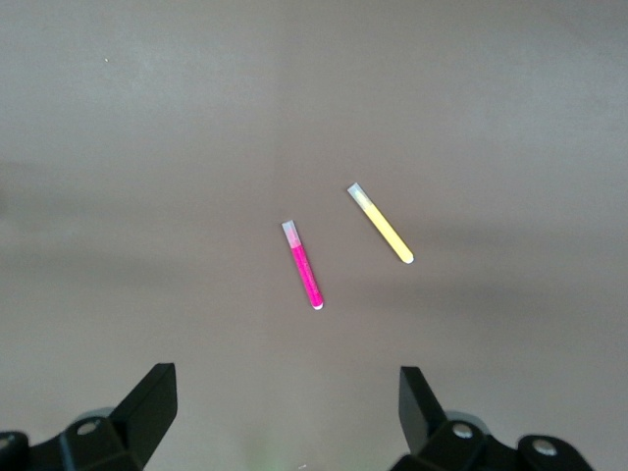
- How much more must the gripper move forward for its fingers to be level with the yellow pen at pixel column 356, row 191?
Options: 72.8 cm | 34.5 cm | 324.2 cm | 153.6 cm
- 34.5 cm
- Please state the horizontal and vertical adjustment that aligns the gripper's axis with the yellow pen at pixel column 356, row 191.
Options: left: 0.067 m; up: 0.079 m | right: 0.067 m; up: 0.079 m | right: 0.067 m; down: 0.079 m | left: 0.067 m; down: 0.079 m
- right: 0.067 m; up: 0.079 m
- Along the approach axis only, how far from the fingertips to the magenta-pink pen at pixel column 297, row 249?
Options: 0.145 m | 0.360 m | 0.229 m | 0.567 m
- 0.360 m
